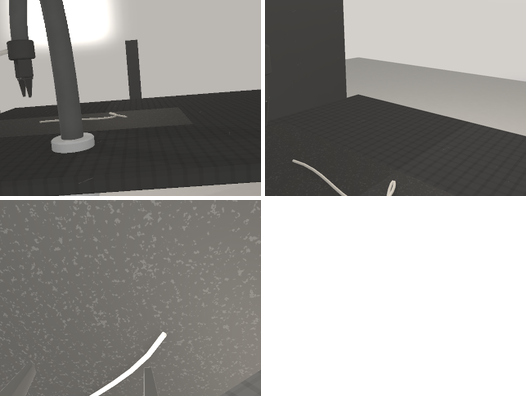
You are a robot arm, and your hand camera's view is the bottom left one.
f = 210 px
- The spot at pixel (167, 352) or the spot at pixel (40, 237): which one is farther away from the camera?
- The spot at pixel (167, 352)
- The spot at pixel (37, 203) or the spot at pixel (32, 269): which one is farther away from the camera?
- The spot at pixel (32, 269)
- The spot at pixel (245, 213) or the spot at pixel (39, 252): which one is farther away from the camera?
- The spot at pixel (39, 252)
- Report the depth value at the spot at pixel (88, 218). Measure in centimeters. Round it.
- 17 cm
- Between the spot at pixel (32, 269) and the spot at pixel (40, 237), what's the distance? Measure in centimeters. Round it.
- 3 cm
